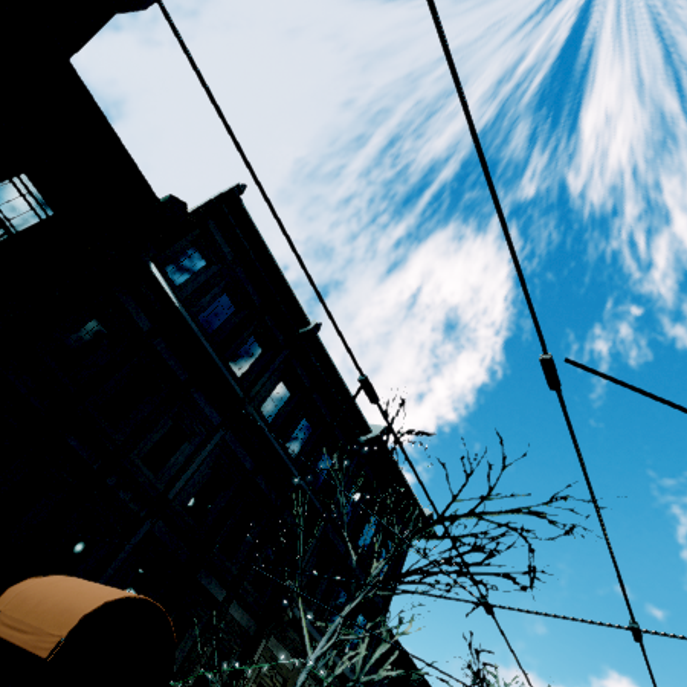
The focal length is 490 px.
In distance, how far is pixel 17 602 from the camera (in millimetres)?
7319

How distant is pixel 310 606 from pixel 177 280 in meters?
10.7

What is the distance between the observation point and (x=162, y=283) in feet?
40.7

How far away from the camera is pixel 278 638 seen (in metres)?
13.8

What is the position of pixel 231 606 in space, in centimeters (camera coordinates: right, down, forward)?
(-303, 708, 1304)

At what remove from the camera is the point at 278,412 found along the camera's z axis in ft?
51.5

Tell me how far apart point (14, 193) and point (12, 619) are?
25.6 feet

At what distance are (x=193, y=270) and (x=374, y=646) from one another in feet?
47.1

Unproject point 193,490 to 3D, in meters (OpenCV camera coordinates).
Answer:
(-3.94, 3.86, 12.70)

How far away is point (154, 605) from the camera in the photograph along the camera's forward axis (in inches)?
284

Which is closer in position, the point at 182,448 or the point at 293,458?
the point at 182,448

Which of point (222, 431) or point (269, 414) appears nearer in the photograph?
point (222, 431)

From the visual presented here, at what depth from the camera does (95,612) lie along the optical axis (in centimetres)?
653

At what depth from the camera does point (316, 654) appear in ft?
32.6

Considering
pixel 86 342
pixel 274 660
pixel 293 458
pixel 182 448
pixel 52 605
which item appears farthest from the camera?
pixel 293 458

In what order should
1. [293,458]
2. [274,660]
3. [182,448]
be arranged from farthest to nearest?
1. [293,458]
2. [274,660]
3. [182,448]

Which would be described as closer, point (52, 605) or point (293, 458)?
point (52, 605)

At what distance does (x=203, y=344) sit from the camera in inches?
518

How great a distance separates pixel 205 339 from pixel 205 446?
295cm

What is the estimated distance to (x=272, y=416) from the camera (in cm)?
1550

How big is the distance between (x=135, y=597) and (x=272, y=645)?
8.23m

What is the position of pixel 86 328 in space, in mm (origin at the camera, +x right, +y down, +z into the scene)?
(-5852, -313, 11081)

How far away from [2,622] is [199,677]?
676cm
